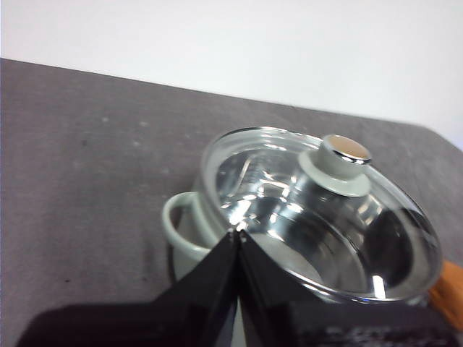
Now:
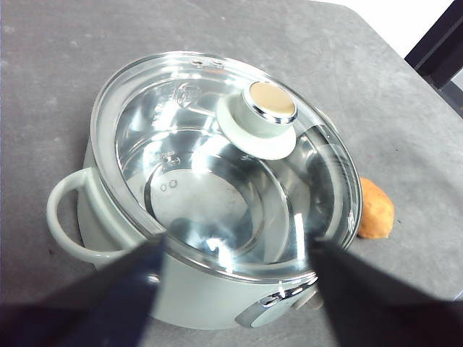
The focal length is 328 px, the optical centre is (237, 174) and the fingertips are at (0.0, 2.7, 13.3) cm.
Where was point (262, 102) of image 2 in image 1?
[340, 148]
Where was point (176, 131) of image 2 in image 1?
[261, 196]
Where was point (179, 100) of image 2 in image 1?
[266, 167]
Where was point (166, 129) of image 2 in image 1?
[254, 192]
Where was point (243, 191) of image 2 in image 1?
[313, 258]
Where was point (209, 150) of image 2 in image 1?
[286, 215]
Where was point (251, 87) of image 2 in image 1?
[330, 138]
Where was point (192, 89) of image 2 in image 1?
[278, 158]
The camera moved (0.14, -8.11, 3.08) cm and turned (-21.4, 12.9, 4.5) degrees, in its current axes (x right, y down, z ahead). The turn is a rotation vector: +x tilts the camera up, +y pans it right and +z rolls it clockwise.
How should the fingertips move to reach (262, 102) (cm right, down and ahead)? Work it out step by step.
In image 1: (340, 148)
Lens distortion: small
Corrected for the turn = (340, 148) rotated by (21.4, -12.9, -4.5) degrees = (261, 13)
Shift in y = 13 − 102 = -89 px
Pixels from centre = 13 − 174 = -161 px
Depth = (focal length × move down − pixels from centre × move ahead) ÷ shift = (328 × (-8.11) − (-161) × 3.08) ÷ (-89) = (-2660.08 − (-495.88)) ÷ (-89) = -2164.2 ÷ (-89) = 24.3 cm
Right of the camera = (x − centre x) × depth ÷ focal length = (262 − 237) × 24.3 ÷ 328 = 1.9 cm
Down from the camera = (y − centre y) × depth ÷ focal length = (102 − 174) × 24.3 ÷ 328 = -5.3 cm
Offset = (right, down, depth) − fingertips = (1.9, -5.3, 24.3) − (0.0, 2.7, 13.3) = (1.9, -8.0, 11.0) cm
If I closed now, would that point be between the fingertips? no
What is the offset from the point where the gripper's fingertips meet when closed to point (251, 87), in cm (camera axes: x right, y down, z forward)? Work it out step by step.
In image 1: (330, 138)
Lens distortion: small
Corrected for the turn = (330, 138) rotated by (21.4, -12.9, -4.5) degrees = (251, 1)
Shift in y = 1 − 87 = -86 px
Pixels from centre = 1 − 174 = -173 px
Depth = (focal length × move down − pixels from centre × move ahead) ÷ shift = (328 × (-8.11) − (-173) × 3.08) ÷ (-86) = (-2660.08 − (-532.84)) ÷ (-86) = -2127.24 ÷ (-86) = 24.7 cm
Right of the camera = (x − centre x) × depth ÷ focal length = (251 − 237) × 24.7 ÷ 328 = 1.1 cm
Down from the camera = (y − centre y) × depth ÷ focal length = (87 − 174) × 24.7 ÷ 328 = -6.6 cm
Offset = (right, down, depth) − fingertips = (1.1, -6.6, 24.7) − (0.0, 2.7, 13.3) = (1.1, -9.3, 11.4) cm
If I closed now, would that point be between the fingertips? no
